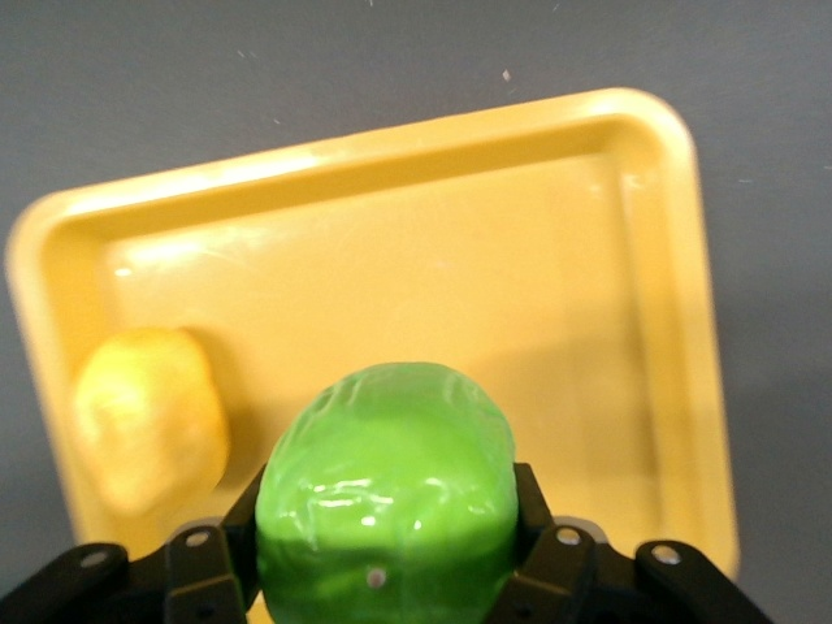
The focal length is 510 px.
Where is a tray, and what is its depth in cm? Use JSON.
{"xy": [515, 246], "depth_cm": 26.9}
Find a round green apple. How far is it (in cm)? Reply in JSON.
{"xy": [388, 497], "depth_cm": 11.2}
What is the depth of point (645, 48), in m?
0.257
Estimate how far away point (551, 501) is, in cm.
28.2
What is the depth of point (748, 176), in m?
0.261
